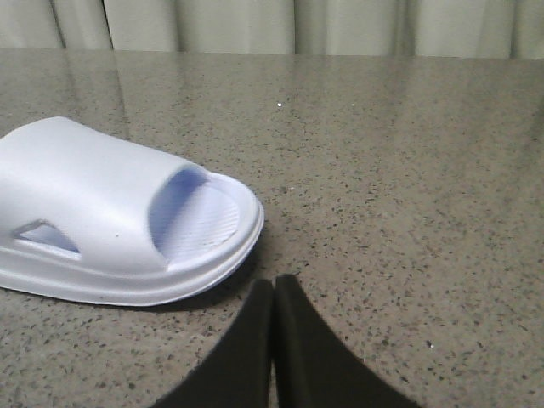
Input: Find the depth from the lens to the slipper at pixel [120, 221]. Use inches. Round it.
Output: 7 inches
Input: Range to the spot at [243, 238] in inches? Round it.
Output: 7 inches
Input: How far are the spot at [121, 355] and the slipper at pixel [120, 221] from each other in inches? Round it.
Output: 2 inches
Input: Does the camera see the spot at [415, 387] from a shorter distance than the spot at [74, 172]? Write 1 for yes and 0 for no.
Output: 1
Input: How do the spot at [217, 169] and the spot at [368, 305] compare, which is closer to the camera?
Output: The spot at [368, 305]
